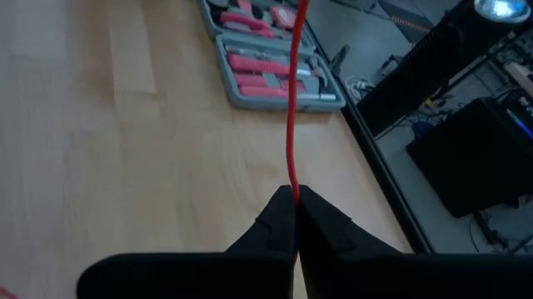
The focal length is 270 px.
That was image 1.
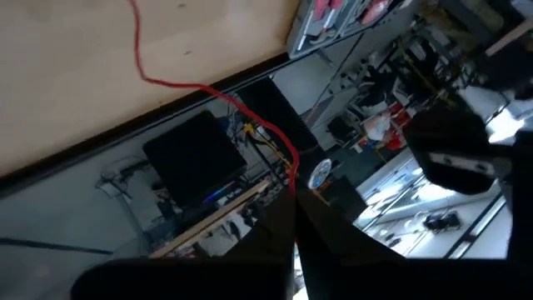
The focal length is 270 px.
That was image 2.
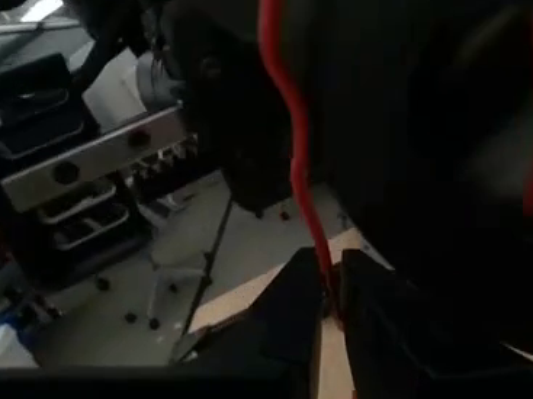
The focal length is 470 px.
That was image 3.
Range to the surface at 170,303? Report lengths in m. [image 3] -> 2.995 m
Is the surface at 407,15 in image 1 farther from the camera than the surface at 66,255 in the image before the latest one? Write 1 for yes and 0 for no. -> 1
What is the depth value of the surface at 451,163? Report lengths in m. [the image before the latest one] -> 0.184 m
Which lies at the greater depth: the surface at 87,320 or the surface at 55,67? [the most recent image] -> the surface at 87,320
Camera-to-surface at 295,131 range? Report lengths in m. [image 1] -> 0.390 m
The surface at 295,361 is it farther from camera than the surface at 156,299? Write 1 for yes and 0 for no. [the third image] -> 0
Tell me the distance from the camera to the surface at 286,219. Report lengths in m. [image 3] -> 3.082 m
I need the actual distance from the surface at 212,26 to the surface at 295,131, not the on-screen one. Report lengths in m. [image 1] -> 0.196 m
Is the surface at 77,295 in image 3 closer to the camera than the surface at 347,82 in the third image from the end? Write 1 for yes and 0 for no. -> 0
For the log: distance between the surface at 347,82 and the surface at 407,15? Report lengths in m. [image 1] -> 2.316 m
